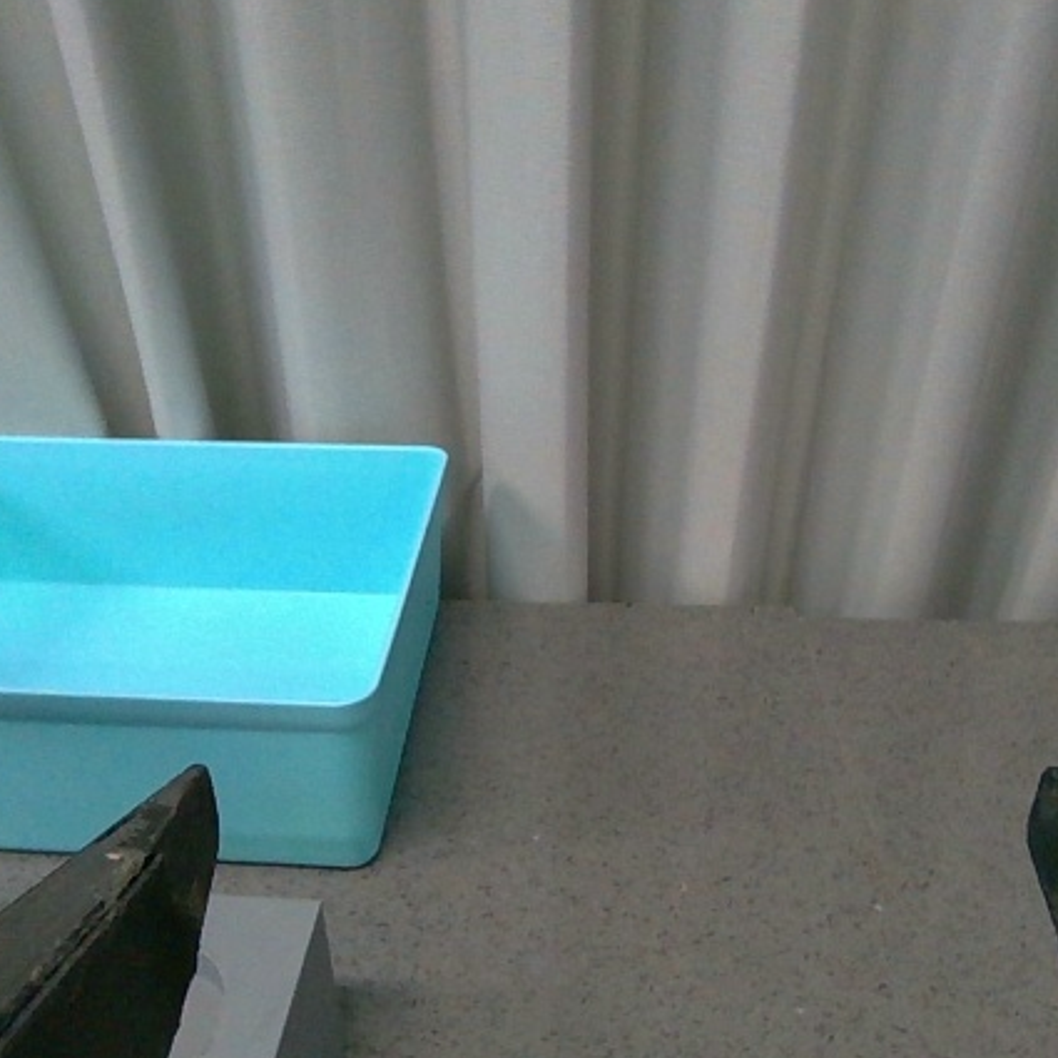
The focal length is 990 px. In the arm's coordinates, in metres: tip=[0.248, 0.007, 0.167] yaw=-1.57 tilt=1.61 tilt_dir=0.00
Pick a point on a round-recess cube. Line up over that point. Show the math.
Round-recess cube: at (252, 1039)
Spot straight below the gripper: below the image
Offset right in the image: about -0.090 m
Offset up in the image: about 0.109 m
Image right, in the arm's axes = (cos(yaw), sin(yaw)) = (cos(-1.57), sin(-1.57)) = (0.001, -1.000)
Image up, in the arm's axes = (-sin(yaw), cos(yaw)) = (1.000, 0.001)
Move = offset right * image right + offset up * image up = -0.090 * (0.001, -1.000) + 0.109 * (1.000, 0.001) = (0.109, 0.090) m
Goal = tip + move = (0.248, 0.007) + (0.109, 0.090) = (0.357, 0.097) m
Length of the move = sqrt(0.109^2 + 0.090^2) = 0.141 m
Lined up before the move (within 0.02 m)? 0.141 >= 0.02, so no
